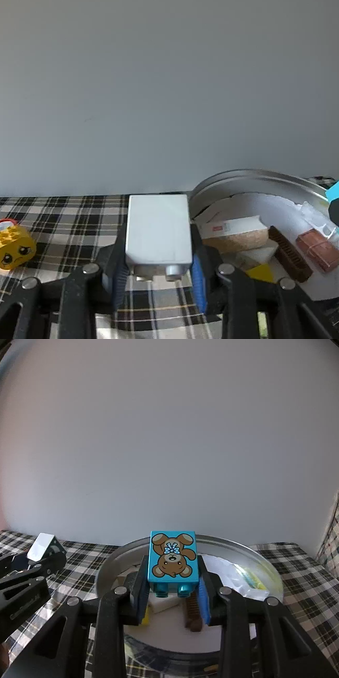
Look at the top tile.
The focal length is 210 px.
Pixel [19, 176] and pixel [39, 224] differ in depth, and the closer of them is pixel [39, 224].
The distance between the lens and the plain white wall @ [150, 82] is thirty-three centimetres.
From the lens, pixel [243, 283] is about seven centimetres away.
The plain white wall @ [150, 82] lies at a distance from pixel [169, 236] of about twenty-nine centimetres.
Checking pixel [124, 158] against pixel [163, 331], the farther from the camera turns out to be pixel [124, 158].
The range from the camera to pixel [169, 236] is ten centimetres.
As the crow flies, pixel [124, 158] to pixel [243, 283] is thirty-three centimetres.
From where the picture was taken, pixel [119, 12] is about twenty-six centimetres away.
